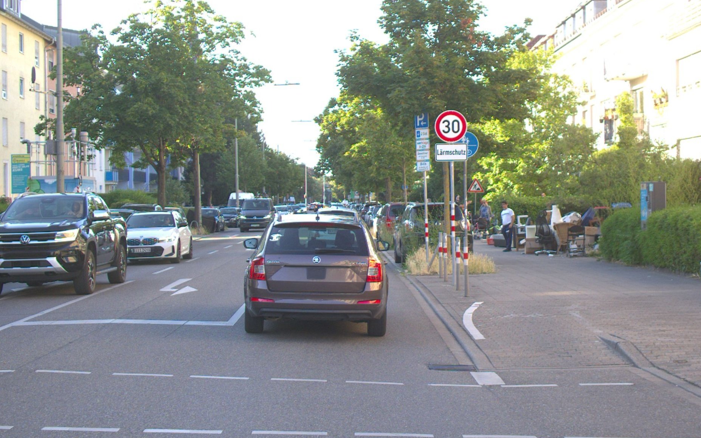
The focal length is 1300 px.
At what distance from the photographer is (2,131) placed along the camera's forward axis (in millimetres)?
72777

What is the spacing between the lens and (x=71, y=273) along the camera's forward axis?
22.2m

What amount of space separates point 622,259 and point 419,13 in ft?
25.5

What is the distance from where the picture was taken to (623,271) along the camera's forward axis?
27.6 m

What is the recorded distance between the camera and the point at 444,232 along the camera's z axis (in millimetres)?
30686

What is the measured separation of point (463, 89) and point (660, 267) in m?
6.47

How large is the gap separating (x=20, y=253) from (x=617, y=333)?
11022 millimetres

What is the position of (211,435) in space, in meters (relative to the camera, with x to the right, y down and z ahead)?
(-0.92, 1.43, 8.61)

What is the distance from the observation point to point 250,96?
55.9m

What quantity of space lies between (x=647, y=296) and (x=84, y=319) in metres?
8.91

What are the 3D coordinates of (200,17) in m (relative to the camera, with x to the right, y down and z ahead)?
(-6.37, -8.49, 55.02)

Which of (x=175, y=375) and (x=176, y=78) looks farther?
(x=176, y=78)

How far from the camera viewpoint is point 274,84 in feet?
194

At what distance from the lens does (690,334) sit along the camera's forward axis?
15.2m

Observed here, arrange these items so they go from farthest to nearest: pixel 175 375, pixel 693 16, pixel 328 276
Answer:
pixel 693 16 > pixel 328 276 > pixel 175 375

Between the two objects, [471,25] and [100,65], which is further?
[100,65]

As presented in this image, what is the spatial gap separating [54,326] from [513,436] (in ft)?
29.6

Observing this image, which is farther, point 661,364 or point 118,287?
point 118,287

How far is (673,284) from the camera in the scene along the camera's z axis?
23.0 m

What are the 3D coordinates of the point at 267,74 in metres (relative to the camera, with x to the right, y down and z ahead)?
(-3.67, -6.33, 56.93)

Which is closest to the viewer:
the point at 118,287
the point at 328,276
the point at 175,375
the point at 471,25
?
the point at 175,375

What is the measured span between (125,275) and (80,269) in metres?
3.68

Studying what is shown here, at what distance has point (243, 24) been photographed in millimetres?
57282
